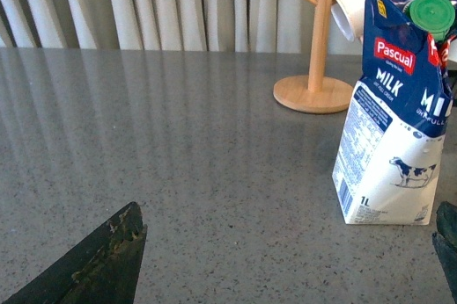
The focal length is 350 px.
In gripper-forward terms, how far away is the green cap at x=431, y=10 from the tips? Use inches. 6.3
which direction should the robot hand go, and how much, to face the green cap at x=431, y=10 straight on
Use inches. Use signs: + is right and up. (4.3, 1.0)
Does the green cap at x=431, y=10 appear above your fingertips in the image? yes
